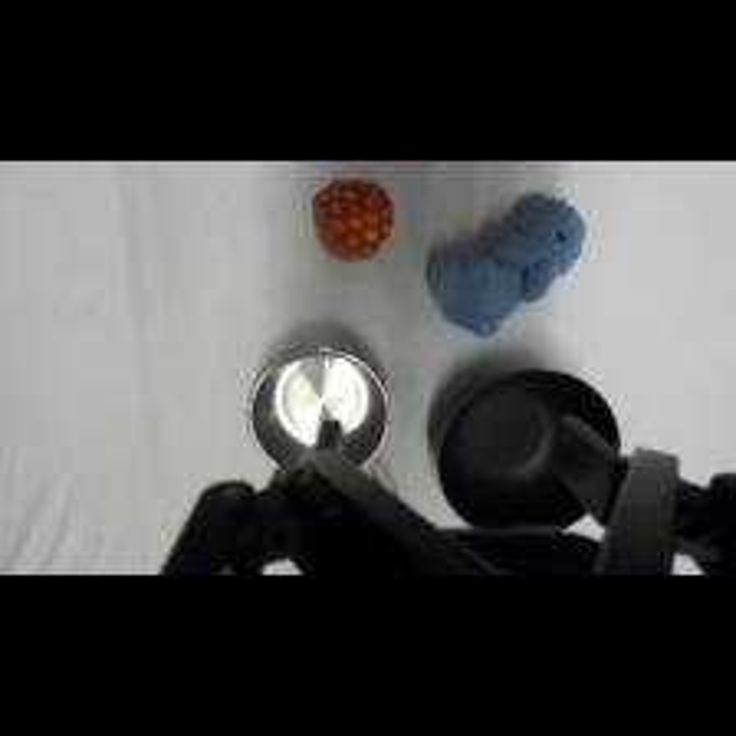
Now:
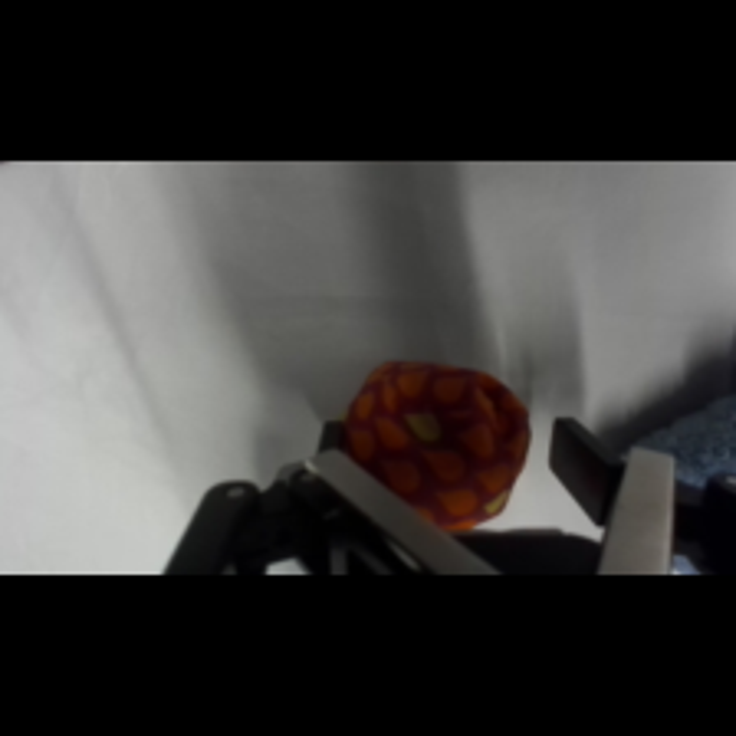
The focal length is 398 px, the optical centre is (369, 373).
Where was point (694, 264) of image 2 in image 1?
[487, 182]
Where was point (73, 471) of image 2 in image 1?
[186, 197]
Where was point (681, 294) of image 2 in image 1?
[480, 194]
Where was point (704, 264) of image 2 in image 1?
[492, 183]
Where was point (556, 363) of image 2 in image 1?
[419, 210]
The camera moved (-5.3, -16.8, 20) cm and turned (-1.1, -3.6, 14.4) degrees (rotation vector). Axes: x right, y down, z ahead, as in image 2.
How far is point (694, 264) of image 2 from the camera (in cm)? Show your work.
Same point in image 1: (487, 182)
Lens distortion: small
With the camera's turn undone = (487, 182) rotated by (1.1, 3.6, -14.4) degrees = (462, 142)
Disparity in x = 462 − 694 = -232 px
Pixels from centre = 462 − 369 = 93 px
Depth = (focal length × move right − pixels from centre × move ahead) / disparity = (398 × (-5.3) − 93 × 20) / (-232) = (-2109.4 − 1860) / (-232) = -3969.4 / (-232) = 17.1 cm
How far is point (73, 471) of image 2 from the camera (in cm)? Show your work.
Same point in image 1: (186, 197)
Lens distortion: small
With the camera's turn undone = (186, 197) rotated by (1.1, 3.6, -14.4) degrees = (176, 240)
Disparity in y = 240 − 471 = -231 px
Pixels from centre = 240 − 373 = -133 px
Depth = (focal length × move down − pixels from centre × move ahead) / disparity = (398 × (-16.8) − (-133) × 20) / (-231) = (-6686.4 − (-2660)) / (-231) = -4026.4 / (-231) = 17.4 cm
